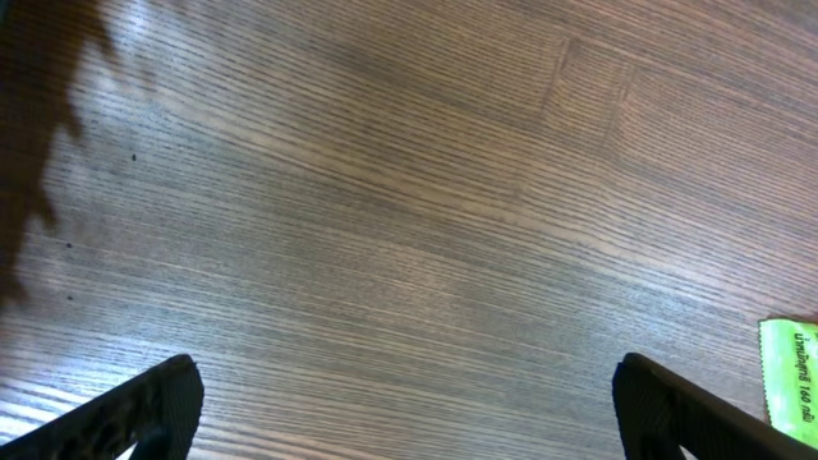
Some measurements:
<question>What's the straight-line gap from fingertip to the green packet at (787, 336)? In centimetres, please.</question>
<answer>24.5 cm.</answer>
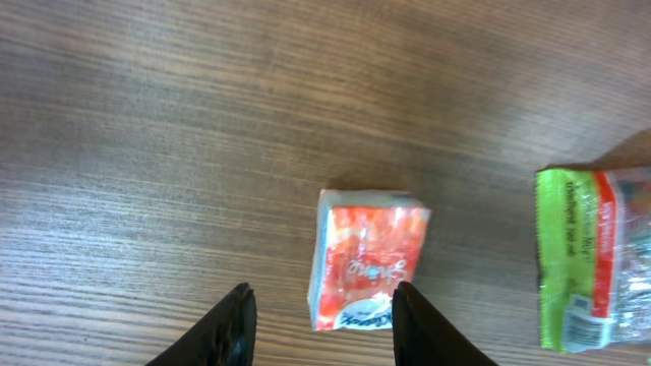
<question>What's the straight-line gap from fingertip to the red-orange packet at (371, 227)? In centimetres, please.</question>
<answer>6.5 cm.</answer>
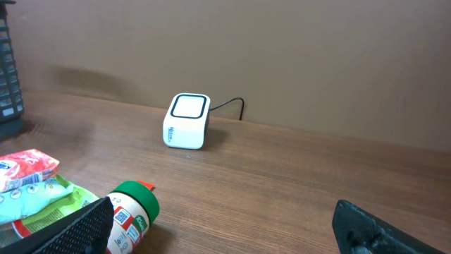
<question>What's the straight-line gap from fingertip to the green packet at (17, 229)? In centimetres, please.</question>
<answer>32.5 cm.</answer>
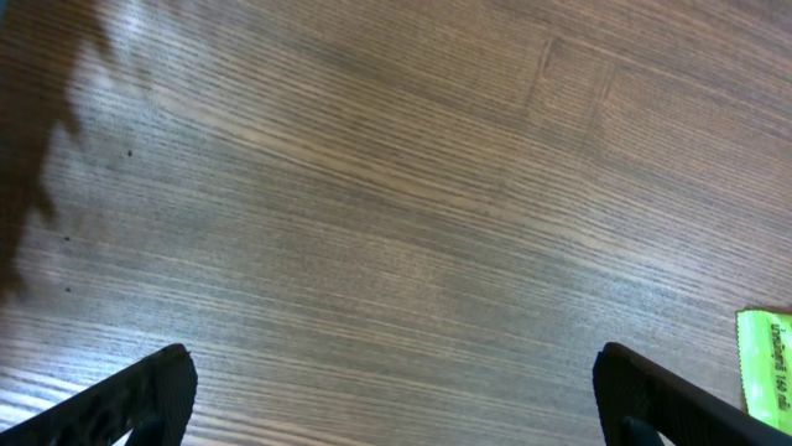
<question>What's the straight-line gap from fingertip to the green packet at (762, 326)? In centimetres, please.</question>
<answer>24.4 cm.</answer>
